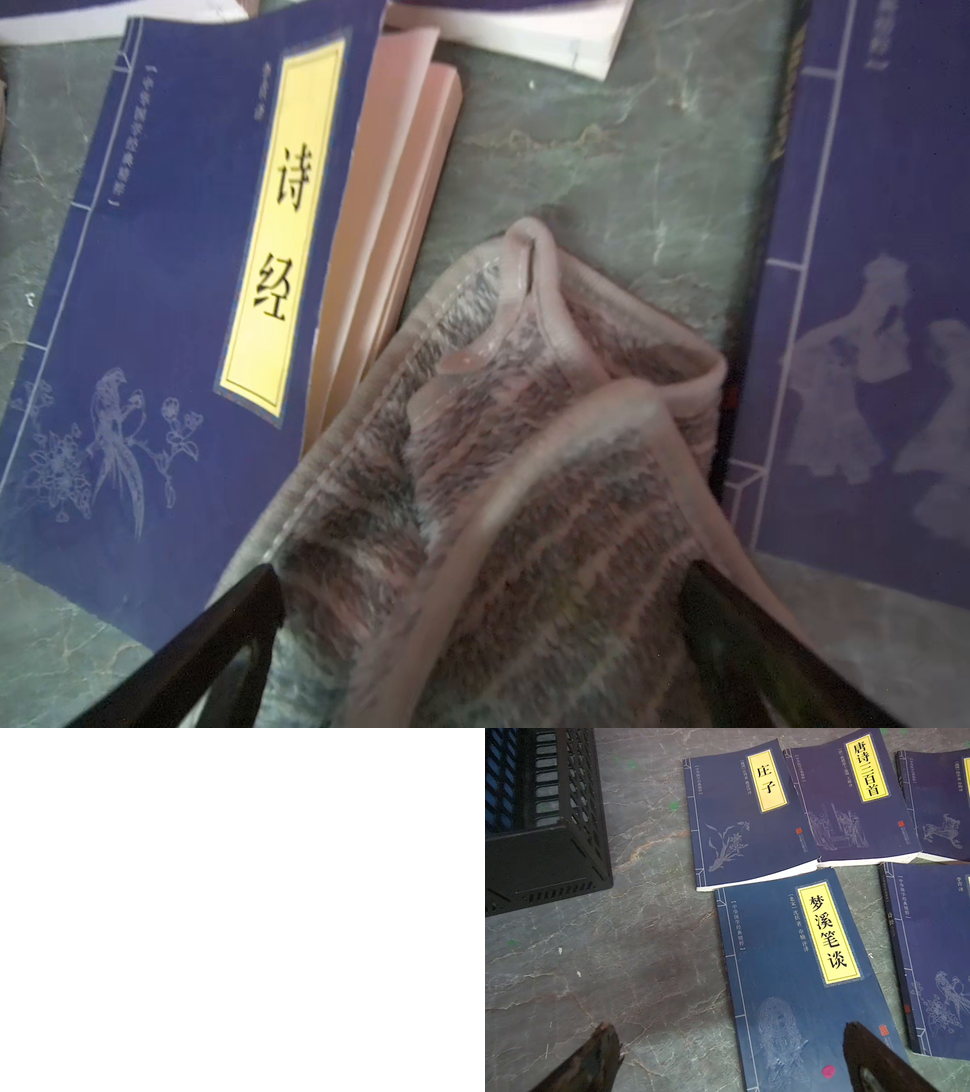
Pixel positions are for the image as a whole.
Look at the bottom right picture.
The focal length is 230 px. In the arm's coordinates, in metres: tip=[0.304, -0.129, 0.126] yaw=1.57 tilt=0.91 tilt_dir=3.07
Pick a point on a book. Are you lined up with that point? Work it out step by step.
Book: pixel (789, 967)
Going straight down, the gripper lands at: (719, 1026)
Error right in the picture ~ 0.064 m
Error up in the picture ~ 0.046 m
Picture right, in the arm's axes = (cos(yaw), sin(yaw)) = (cos(1.57), sin(1.57)) = (0.001, 1.000)
Picture up, in the arm's axes = (-sin(yaw), cos(yaw)) = (-1.000, 0.001)
Move = error right * picture right + error up * picture up = 0.064 * (0.001, 1.000) + 0.046 * (-1.000, 0.001) = (-0.046, 0.064) m
Target = tip + move = (0.304, -0.129) + (-0.046, 0.064) = (0.258, -0.065) m
Distance to move = sqrt((-0.046)**2 + 0.064**2) = 0.079 m
Lined up (within 0.02 m)? 0.079 >= 0.02, so no
